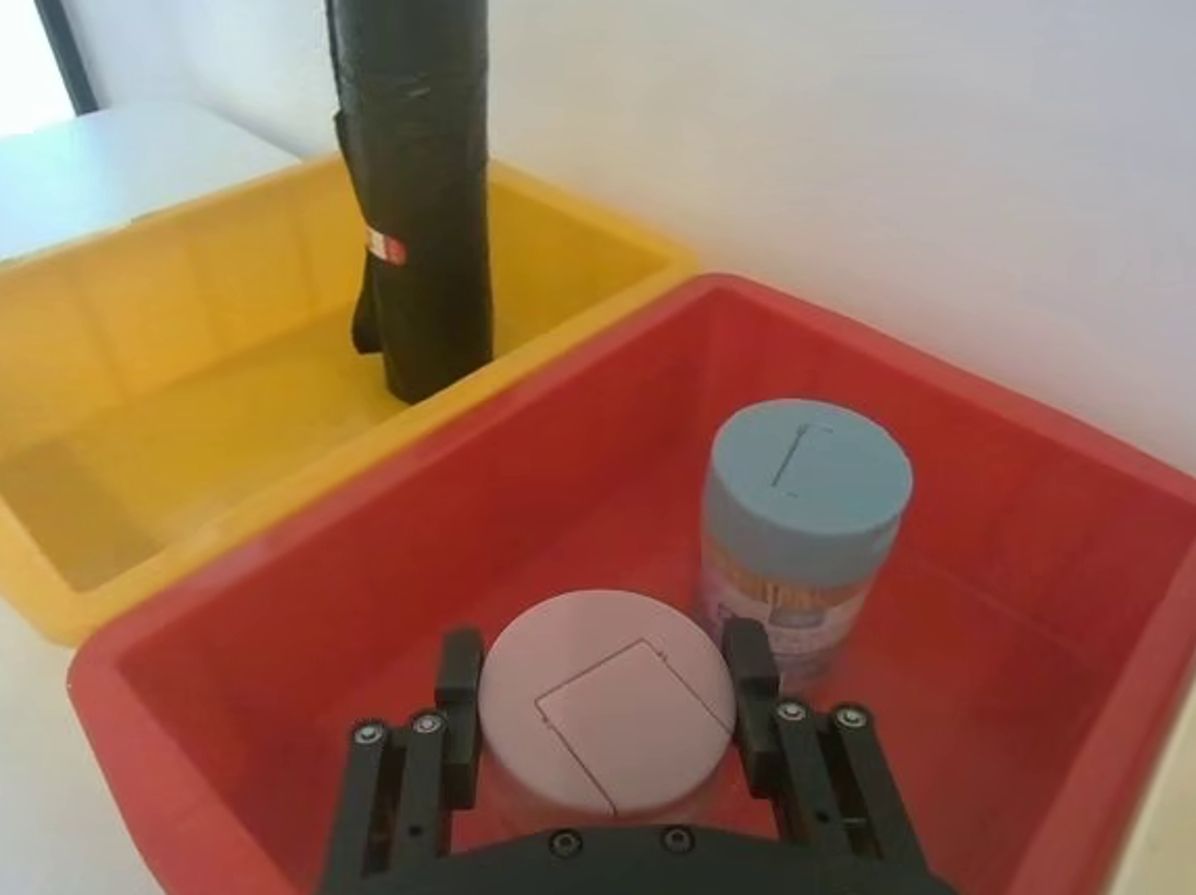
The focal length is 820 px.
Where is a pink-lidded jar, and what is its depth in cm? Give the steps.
Position in the image: (606, 706)
Edge pixels: (479, 703), (733, 703)
Span in pixels = 733 - 479 = 254 px
Physical span ~ 4.9 cm
Distance = focal length * physical span / span in pixels = 820 * 4.9 / 254 = 15.8 cm
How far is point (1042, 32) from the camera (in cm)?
23.0
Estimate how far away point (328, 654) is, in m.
0.225
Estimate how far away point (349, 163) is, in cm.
27.2
